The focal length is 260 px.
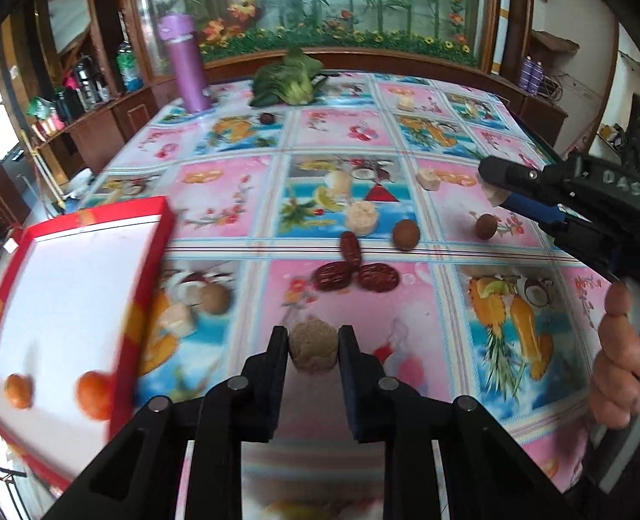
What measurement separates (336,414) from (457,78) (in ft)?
4.98

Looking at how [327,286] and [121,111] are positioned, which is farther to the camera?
[121,111]

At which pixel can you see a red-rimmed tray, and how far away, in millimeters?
(143, 282), 161 millimeters

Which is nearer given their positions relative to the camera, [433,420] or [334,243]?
[433,420]

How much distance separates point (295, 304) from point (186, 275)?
0.306 feet

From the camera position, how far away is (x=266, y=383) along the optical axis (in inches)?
2.94

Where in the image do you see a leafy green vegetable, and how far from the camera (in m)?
[288, 83], 0.351 m

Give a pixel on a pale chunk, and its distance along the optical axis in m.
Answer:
[179,322], 0.152 m

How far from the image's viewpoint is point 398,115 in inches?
14.53

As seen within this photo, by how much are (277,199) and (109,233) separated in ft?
0.62

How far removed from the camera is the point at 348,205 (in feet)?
0.77

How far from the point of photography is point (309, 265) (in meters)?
0.20

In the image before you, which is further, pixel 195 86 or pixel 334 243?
pixel 195 86

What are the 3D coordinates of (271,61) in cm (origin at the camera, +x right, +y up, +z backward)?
(-21.4, 93.2, -96.0)

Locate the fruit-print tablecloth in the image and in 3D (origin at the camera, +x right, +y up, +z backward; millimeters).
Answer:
(421, 312), at (70, -35, -169)

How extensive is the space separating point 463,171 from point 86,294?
425 millimetres

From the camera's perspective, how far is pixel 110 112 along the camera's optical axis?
2.850ft

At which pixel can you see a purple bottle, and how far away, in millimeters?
[183,68], 346 millimeters

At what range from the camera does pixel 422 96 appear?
0.42 metres

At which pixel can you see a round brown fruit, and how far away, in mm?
(406, 233), 189 mm

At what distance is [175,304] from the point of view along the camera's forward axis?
0.17m

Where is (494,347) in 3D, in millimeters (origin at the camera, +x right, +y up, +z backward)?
(125, -61, -149)

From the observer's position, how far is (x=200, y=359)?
0.15 m
